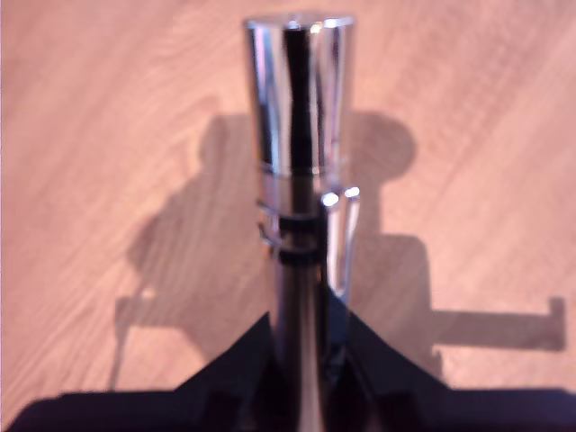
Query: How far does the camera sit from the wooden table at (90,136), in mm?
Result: 211
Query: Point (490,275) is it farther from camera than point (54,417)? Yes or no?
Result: Yes.
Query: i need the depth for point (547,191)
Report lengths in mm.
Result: 160
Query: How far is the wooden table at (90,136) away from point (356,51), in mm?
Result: 140
